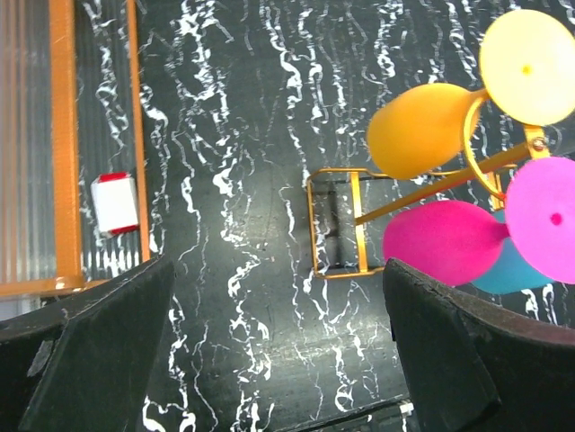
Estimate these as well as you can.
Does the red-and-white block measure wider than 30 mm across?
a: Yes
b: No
a
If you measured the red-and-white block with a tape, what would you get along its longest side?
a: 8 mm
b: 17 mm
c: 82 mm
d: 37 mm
c
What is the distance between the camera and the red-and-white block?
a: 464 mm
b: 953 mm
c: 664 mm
a
